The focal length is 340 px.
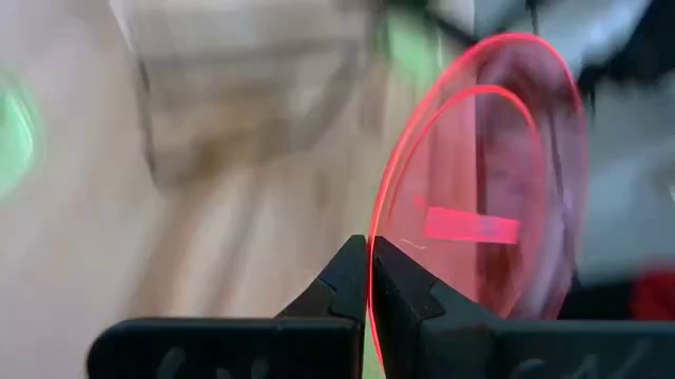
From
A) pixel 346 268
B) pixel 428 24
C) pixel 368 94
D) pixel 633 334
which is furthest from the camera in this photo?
pixel 428 24

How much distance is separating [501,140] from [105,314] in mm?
332

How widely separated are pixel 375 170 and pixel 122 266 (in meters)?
0.316

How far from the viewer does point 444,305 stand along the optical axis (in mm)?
62

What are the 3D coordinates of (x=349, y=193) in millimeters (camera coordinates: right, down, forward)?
(13, 2, 444)

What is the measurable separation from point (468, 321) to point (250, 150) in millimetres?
380

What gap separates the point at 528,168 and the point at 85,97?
0.408 m

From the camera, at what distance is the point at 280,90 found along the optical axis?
45.9 cm

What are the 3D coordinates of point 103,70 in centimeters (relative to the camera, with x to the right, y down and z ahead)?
(-25.6, -13.3, 36.6)

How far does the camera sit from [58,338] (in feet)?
0.889

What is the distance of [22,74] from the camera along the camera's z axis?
0.331 metres

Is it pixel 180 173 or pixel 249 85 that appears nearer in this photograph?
pixel 180 173

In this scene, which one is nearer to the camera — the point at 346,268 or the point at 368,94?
the point at 346,268

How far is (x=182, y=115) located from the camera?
38.7cm

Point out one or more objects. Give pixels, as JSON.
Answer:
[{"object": "plate", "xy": [480, 200]}]

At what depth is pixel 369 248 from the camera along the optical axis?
0.311ft

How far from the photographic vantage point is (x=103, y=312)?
290mm

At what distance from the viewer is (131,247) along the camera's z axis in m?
0.316
